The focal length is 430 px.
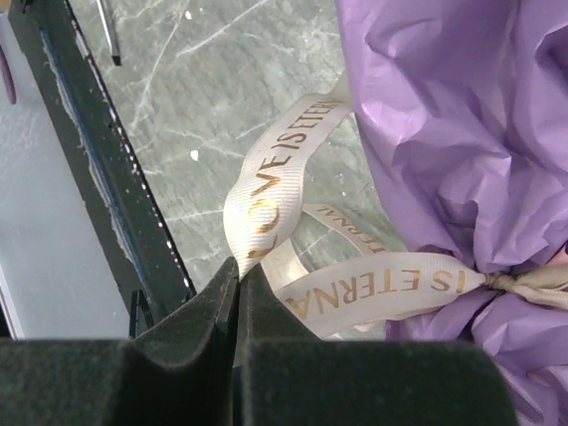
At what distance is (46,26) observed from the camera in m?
0.482

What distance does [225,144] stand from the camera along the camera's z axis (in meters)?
0.321

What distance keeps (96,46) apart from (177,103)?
0.475ft

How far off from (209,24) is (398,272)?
0.244m

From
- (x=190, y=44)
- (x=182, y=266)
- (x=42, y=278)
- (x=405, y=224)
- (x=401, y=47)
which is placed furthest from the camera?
(x=42, y=278)

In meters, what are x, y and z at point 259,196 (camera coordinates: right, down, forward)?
(-0.007, -0.005, 0.123)

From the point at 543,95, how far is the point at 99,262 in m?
0.448

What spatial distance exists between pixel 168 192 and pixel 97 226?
0.453 ft

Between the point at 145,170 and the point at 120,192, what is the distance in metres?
0.052

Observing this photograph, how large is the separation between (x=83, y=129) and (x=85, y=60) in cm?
7.3

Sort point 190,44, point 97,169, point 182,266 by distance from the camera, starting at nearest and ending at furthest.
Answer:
point 190,44 < point 182,266 < point 97,169

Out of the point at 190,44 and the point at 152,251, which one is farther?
the point at 152,251

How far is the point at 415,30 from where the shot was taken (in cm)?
14.6

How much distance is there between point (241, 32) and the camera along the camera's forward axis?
11.64 inches

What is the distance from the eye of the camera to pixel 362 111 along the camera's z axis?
15.3cm

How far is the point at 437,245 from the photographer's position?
0.171m

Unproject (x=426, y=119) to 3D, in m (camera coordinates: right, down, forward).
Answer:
(0.046, -0.030, 0.143)

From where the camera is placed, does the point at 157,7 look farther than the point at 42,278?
No

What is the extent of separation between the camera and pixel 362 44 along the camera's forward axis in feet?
0.480

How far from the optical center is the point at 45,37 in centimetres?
48.6

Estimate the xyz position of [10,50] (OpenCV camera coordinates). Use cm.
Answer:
(-37.3, -22.2, 56.2)

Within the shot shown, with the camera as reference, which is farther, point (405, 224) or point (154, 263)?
point (154, 263)

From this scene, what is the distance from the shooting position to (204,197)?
34.6 cm
